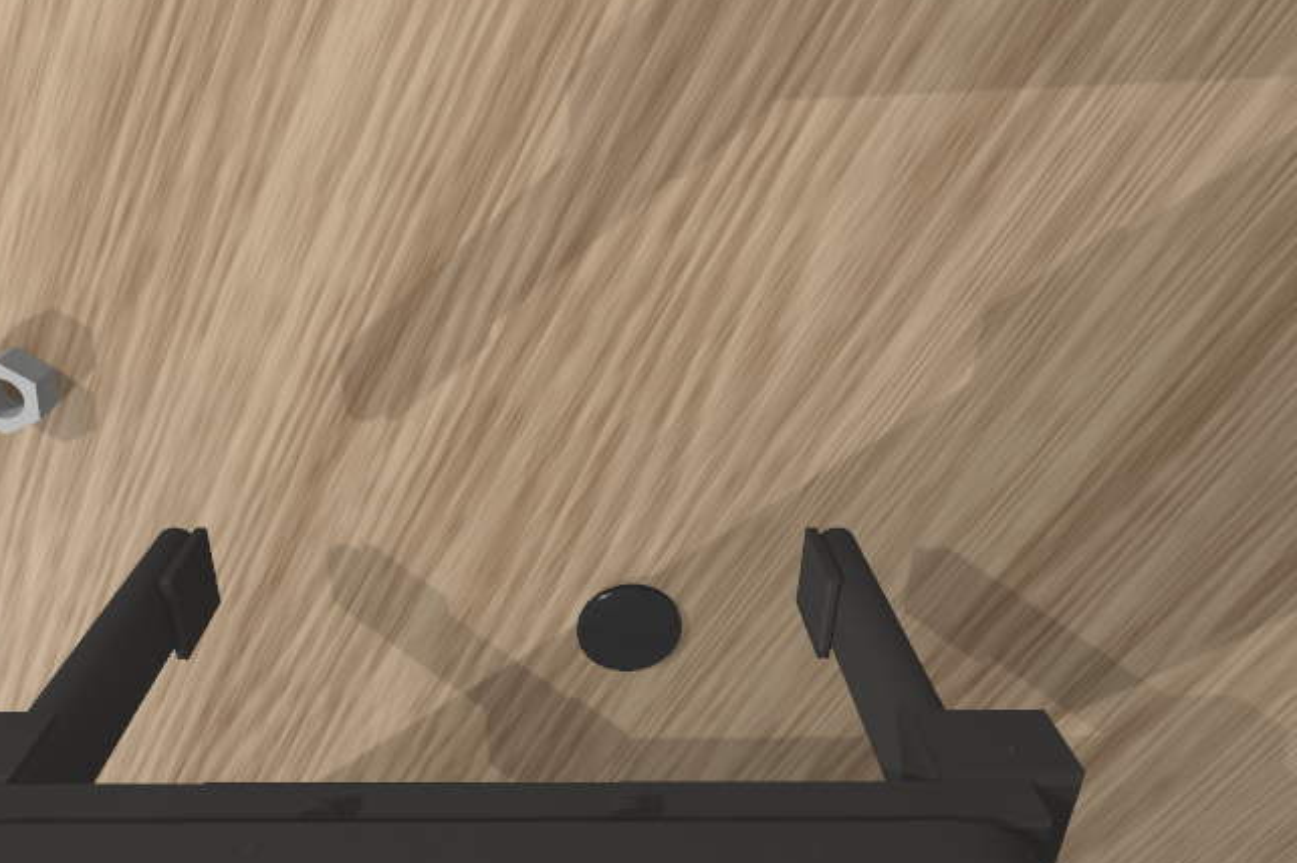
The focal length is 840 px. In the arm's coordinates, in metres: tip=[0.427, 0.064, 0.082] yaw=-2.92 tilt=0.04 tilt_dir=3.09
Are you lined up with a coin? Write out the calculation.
Coin: pixel (628, 628)
Going straight down, the gripper lands at: (510, 487)
Offset right in the image: about 0.025 m
Offset up in the image: about -0.035 m
Image right, in the arm's axes = (cos(yaw), sin(yaw)) = (cos(-2.92), sin(-2.92)) = (-0.976, -0.220)
Image up, in the arm's axes = (-sin(yaw), cos(yaw)) = (0.220, -0.976)
Move = offset right * image right + offset up * image up = 0.025 * (-0.976, -0.220) + (-0.035) * (0.220, -0.976) = (-0.032, 0.029) m
New position = tip + move = (0.427, 0.064) + (-0.032, 0.029) = (0.395, 0.093) m
Length of the move = sqrt((-0.032)^2 + 0.029^2) = 0.043 m
Lined up (within 0.02 m)? 0.043 >= 0.02, so no
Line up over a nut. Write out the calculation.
Nut: pixel (1, 404)
Going straight down, the gripper lands at: (510, 487)
Offset right in the image: about -0.093 m
Offset up in the image: about 0.023 m
Image right, in the arm's axes = (cos(yaw), sin(yaw)) = (cos(-2.92), sin(-2.92)) = (-0.976, -0.220)
Image up, in the arm's axes = (-sin(yaw), cos(yaw)) = (0.220, -0.976)
Move = offset right * image right + offset up * image up = -0.093 * (-0.976, -0.220) + 0.023 * (0.220, -0.976) = (0.096, -0.002) m
New position = tip + move = (0.427, 0.064) + (0.096, -0.002) = (0.523, 0.062) m
Length of the move = sqrt(0.096^2 + (-0.002)^2) = 0.096 m
Lined up before the move (within 0.02 m)? 0.096 >= 0.02, so no
